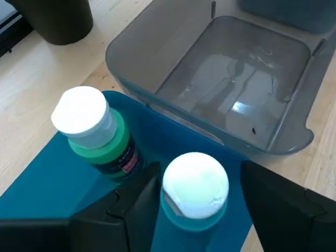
The teal white-capped bottle at pixel 193,188 lies at roughly 8.8 centimeters from the camera.
The green white-capped bottle at pixel 89,129 lies at roughly 10.5 centimeters from the camera.
To center the green white-capped bottle at pixel 89,129 on the tool axis, the gripper moves 5.1 centimeters left and 1.9 centimeters up.
